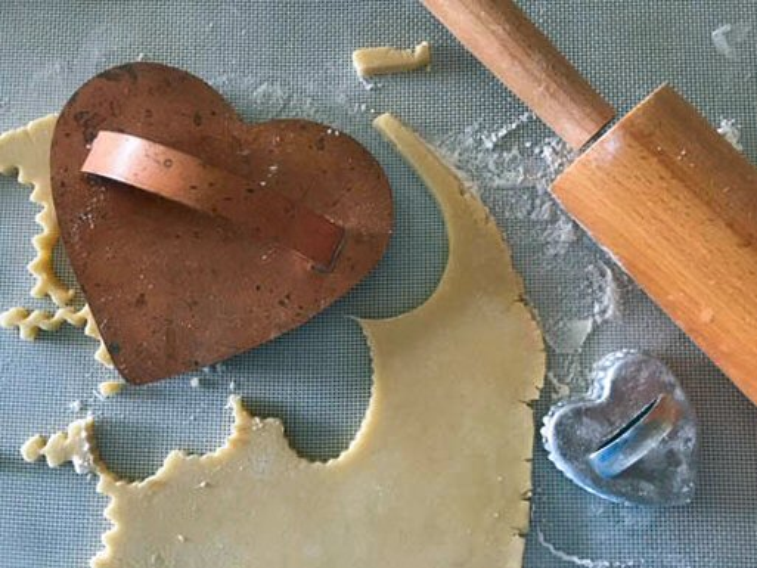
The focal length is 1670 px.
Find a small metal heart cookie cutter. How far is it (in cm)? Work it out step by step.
Position in the image: (627, 434)
Edge pixels: (589, 391), (689, 500)
Size in the image = sqrt((689 - 589)**2 + (500 - 391)**2) = 148 px
Actual size ~ 5.7 cm
Distance = focal length * actual size / size in the image = 1670 * 5.7 / 148 = 64.3 cm
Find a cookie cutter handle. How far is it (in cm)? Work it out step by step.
Position in the image: (217, 195)
Edge pixels: (93, 142), (341, 245)
Size in the image = sqrt((341 - 93)**2 + (245 - 142)**2) = 269 px
Actual size ~ 10.1 cm
Distance = focal length * actual size / size in the image = 1670 * 10.1 / 269 = 62.7 cm
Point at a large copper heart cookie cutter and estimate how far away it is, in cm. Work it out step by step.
Position in the image: (207, 219)
Edge pixels: (53, 180), (378, 260)
Size in the image = sqrt((378 - 53)**2 + (260 - 180)**2) = 335 px
Actual size ~ 13.1 cm
Distance = focal length * actual size / size in the image = 1670 * 13.1 / 335 = 65.3 cm
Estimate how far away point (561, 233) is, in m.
0.673
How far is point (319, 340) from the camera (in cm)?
67.0
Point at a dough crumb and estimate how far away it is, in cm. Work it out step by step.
Position in the image: (390, 59)
Edge pixels: (353, 64), (430, 55)
Size in the image = sqrt((430 - 353)**2 + (64 - 55)**2) = 78 px
Actual size ~ 3.2 cm
Distance = focal length * actual size / size in the image = 1670 * 3.2 / 78 = 68.5 cm
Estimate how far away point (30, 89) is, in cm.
69.4
